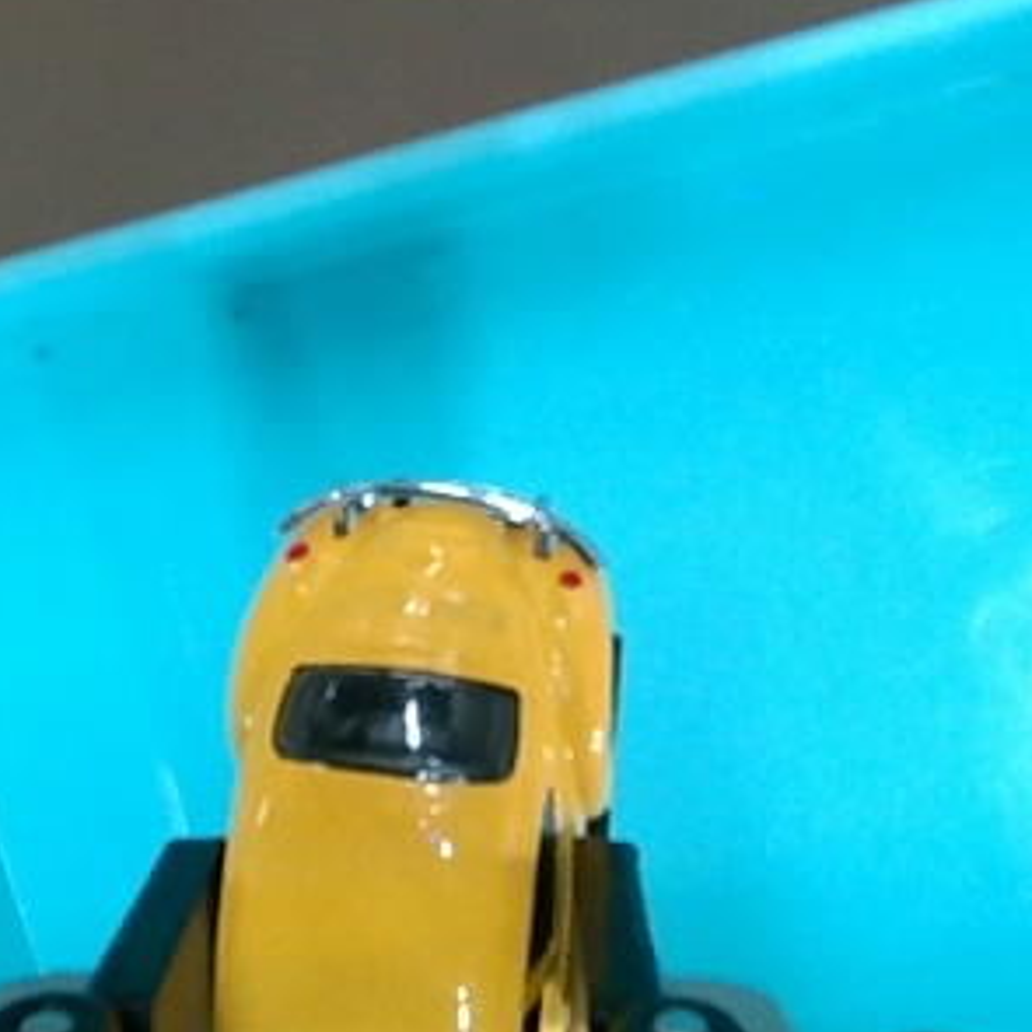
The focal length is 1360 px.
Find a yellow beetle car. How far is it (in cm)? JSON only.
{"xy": [428, 652], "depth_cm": 14.8}
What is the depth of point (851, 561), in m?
0.285
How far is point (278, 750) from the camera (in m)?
0.145
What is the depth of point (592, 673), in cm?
15.7
